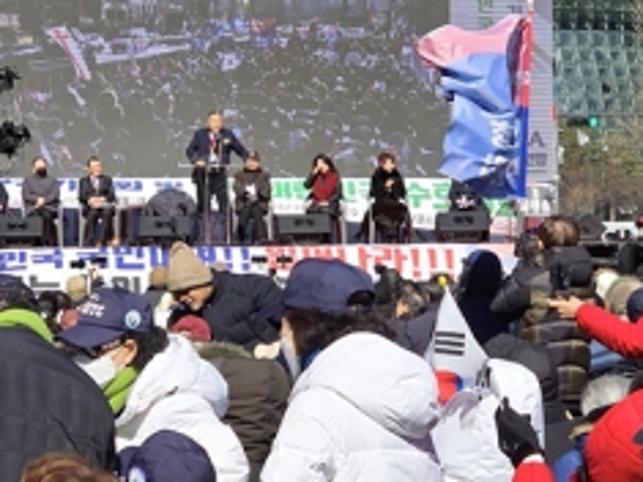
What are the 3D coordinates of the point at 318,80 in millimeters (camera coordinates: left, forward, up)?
(45, 42682, 2661)

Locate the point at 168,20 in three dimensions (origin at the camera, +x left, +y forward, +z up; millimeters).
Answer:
(2567, 42963, 3691)

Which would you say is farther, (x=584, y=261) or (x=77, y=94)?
(x=77, y=94)

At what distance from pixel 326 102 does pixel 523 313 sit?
29.6 metres

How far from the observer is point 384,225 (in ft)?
112

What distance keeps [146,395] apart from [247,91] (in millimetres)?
35035

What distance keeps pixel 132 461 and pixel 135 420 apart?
128cm

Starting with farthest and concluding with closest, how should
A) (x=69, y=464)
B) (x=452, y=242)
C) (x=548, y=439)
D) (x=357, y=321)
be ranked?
(x=452, y=242)
(x=548, y=439)
(x=357, y=321)
(x=69, y=464)

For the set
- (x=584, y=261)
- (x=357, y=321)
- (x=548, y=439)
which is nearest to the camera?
(x=357, y=321)

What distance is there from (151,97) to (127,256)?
1276 centimetres

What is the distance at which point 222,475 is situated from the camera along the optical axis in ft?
24.7

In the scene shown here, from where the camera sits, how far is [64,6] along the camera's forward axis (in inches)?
1695

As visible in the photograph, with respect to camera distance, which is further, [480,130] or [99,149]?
[99,149]

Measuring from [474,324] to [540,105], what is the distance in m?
31.2

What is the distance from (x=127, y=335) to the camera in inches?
298

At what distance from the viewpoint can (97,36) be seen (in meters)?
42.9

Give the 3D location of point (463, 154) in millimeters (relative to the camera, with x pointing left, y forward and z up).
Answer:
(-1908, 34492, 1157)

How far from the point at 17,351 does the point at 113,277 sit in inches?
894

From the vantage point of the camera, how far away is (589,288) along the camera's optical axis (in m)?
13.2

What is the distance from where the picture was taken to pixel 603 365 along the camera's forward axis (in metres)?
13.0

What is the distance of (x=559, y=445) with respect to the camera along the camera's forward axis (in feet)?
33.4

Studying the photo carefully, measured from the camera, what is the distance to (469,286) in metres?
12.5

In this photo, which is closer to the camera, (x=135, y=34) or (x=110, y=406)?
(x=110, y=406)
